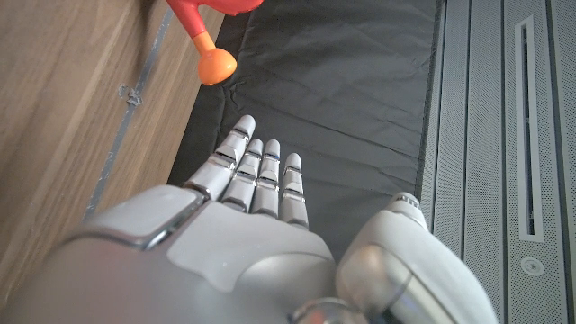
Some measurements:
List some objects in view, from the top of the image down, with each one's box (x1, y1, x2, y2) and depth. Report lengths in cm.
1. black fabric sheet: [169, 0, 436, 260]; 73.2 cm
2. red and orange toy: [166, 0, 263, 85]; 26.8 cm

